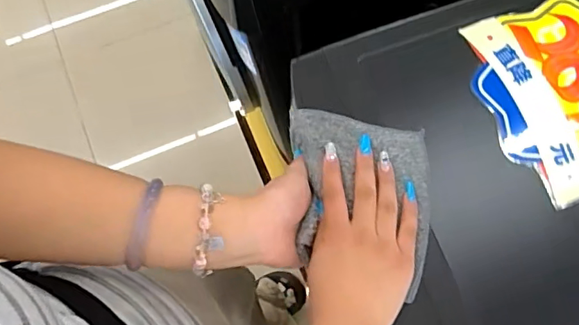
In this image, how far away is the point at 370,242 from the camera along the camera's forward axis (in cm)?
41.0

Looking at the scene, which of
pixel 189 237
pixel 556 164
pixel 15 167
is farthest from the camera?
pixel 556 164

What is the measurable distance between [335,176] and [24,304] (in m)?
0.26

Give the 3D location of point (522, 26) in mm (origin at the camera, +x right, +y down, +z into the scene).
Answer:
(240, -141, 487)

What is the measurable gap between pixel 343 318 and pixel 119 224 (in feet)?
0.59

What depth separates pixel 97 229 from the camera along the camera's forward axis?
37.9 cm

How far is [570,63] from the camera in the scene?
469mm

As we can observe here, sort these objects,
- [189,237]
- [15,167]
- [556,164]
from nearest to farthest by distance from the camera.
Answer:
[15,167]
[189,237]
[556,164]

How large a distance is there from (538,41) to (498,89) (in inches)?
2.67

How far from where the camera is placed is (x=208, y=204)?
407 millimetres

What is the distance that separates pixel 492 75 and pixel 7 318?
435 millimetres

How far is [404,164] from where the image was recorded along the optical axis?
44.9cm

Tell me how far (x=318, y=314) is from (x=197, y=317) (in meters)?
0.12

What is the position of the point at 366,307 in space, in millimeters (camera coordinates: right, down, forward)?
(60, 112, 377)

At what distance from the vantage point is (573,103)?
0.46 m

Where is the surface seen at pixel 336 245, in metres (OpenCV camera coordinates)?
(0.041, 0.071, 0.418)

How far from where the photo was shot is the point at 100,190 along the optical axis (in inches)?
15.11

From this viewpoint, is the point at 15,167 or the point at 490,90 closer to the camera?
the point at 15,167

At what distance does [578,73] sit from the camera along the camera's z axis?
46.7cm

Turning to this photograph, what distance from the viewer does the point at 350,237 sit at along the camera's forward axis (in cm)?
41.9

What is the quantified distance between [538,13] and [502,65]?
0.07 metres

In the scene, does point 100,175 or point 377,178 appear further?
point 377,178

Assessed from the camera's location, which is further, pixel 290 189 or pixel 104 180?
pixel 290 189
